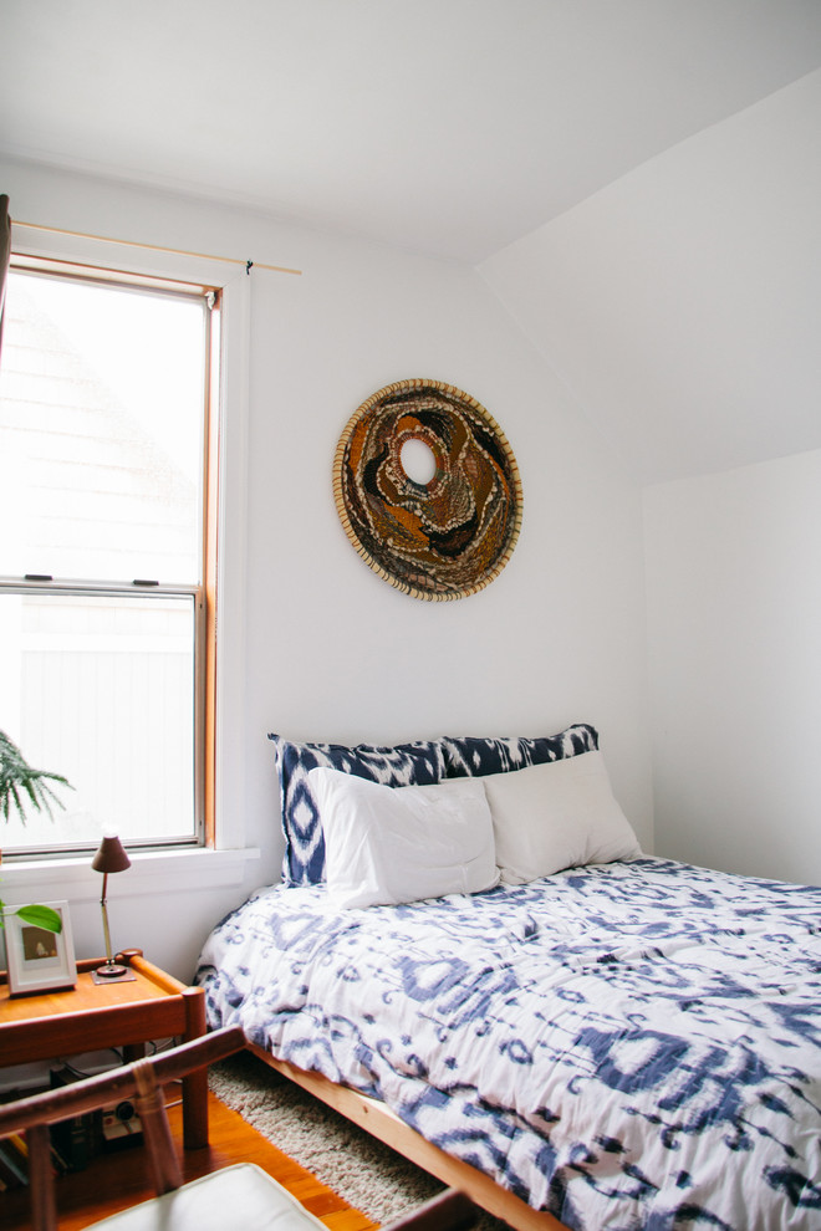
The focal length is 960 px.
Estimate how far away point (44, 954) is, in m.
2.559
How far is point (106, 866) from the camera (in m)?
2.650
